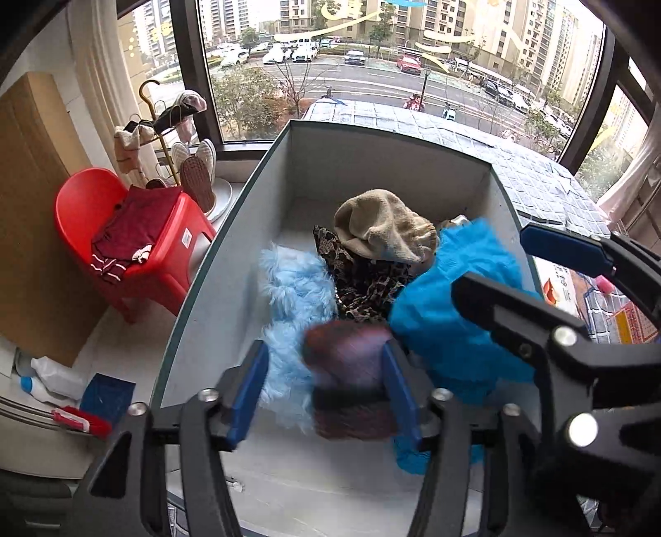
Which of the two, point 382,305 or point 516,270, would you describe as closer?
point 516,270

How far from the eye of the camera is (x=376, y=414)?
4.37 inches

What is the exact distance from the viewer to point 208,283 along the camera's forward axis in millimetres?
121

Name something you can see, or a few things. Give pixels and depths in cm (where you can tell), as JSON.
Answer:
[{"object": "window", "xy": [372, 61]}, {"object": "grey rectangular storage box", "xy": [230, 243], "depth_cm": 14.0}, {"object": "purple striped knitted hat", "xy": [347, 371], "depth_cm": 11.4}]

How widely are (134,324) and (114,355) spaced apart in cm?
15.9

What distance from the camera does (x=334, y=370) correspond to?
11.6cm

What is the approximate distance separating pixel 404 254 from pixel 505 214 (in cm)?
10.2

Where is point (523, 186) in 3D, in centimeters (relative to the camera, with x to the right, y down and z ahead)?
(37.0, -18.0, 34.1)

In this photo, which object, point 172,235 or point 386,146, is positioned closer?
point 386,146

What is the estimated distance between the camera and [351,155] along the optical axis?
0.712 ft

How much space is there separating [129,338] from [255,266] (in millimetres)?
936

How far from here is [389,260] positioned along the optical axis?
171 mm

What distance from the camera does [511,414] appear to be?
6.0cm

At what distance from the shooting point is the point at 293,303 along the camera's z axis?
0.171m

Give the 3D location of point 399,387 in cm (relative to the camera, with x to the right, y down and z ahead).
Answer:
(2.7, 3.8, 8.5)

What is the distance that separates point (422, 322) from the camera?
10.8 centimetres

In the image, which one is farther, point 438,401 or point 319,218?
point 319,218

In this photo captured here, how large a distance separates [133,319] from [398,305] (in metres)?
1.039
